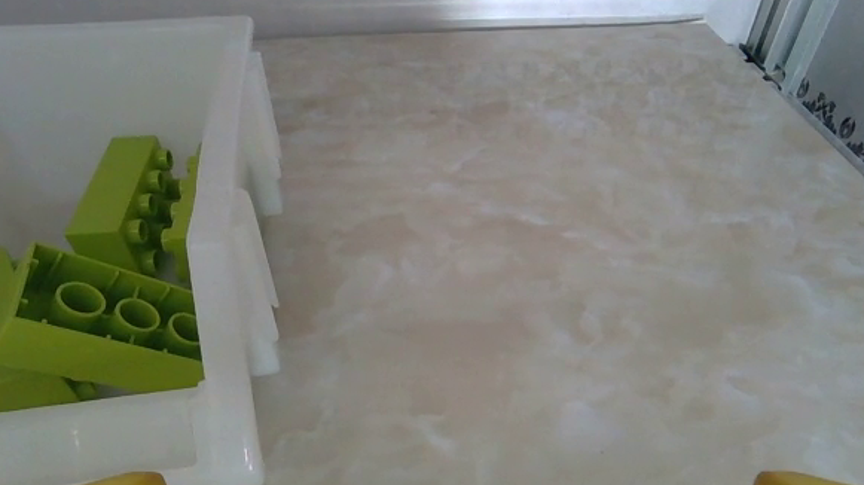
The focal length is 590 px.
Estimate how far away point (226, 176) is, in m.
0.165
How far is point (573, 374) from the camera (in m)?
0.214
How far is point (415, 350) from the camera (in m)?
0.220
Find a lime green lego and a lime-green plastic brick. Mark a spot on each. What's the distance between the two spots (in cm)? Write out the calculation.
Lime green lego: pixel (9, 390), depth ≈ 16.8 cm
Lime-green plastic brick: pixel (89, 320), depth ≈ 16.7 cm
Difference in the image plane ≈ 3.2 cm
Depth difference = 16.8 - 16.7 = 0.1 cm
Total distance = sqrt(difference in the image plane^2 + depth difference^2) = sqrt(3.2^2 + 0.1^2) = 3.2 cm
